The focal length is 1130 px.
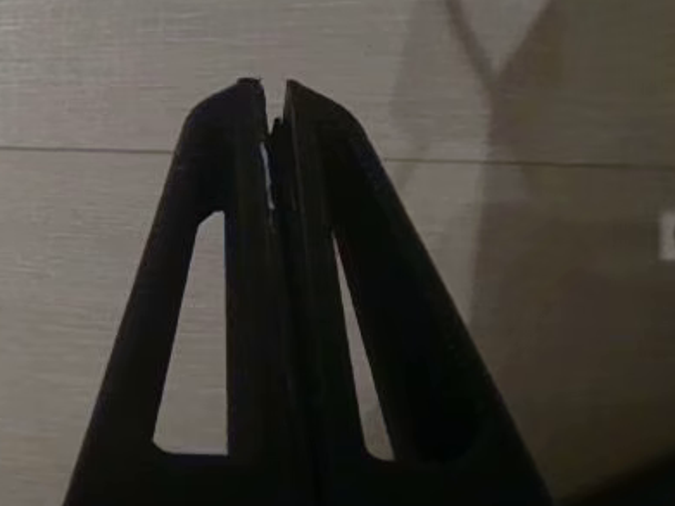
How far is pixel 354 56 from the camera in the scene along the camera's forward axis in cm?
46.7

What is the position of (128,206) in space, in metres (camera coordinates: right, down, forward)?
(-0.091, -0.021, 0.478)

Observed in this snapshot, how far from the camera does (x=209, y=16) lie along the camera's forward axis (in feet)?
1.48

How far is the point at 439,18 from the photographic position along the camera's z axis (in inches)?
18.32

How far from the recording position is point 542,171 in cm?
49.7

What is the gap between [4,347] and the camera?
49.7 cm

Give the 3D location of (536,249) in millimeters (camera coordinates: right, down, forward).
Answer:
(84, -3, 511)

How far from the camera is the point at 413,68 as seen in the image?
47.2cm

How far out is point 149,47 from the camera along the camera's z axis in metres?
0.45

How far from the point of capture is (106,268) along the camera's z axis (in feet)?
1.60

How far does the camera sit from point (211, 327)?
499 mm
